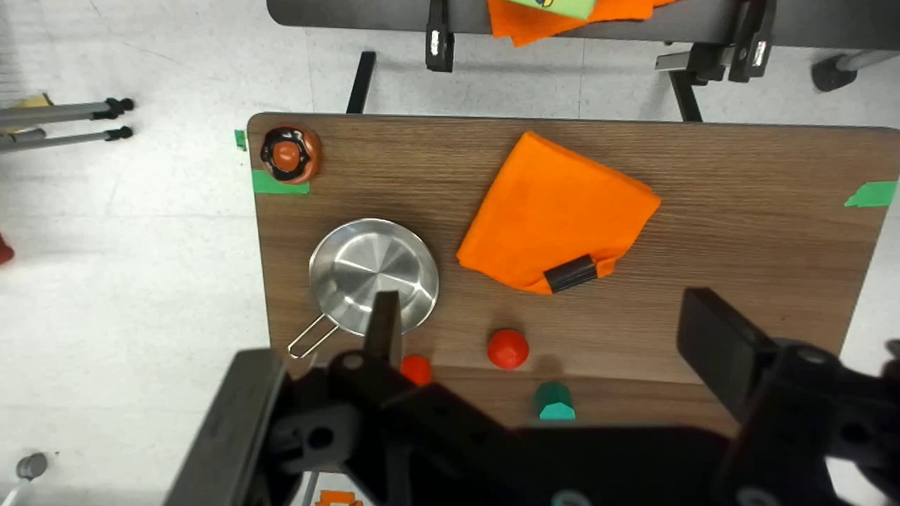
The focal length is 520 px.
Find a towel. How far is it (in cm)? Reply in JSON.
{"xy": [559, 211], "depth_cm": 53.1}
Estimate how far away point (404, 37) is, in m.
1.134
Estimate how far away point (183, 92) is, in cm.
120.7
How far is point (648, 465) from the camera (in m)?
0.086
